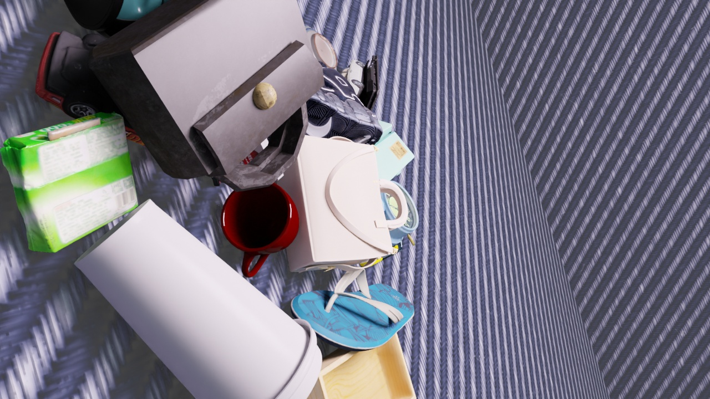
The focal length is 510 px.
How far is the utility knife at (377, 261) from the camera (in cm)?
92.2
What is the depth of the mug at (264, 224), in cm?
62.4
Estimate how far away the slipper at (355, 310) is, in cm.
74.1
